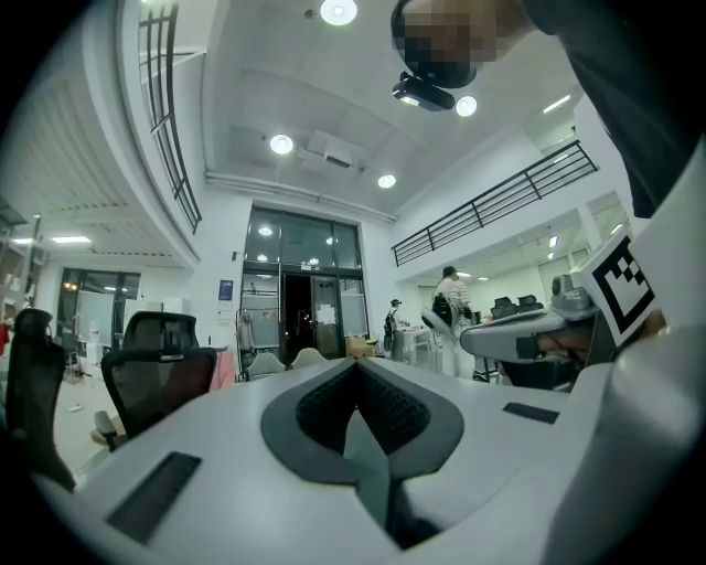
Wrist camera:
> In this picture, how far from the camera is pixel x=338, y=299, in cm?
495
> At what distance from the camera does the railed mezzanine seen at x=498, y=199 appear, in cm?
318
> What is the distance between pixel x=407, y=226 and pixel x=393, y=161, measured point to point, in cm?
231
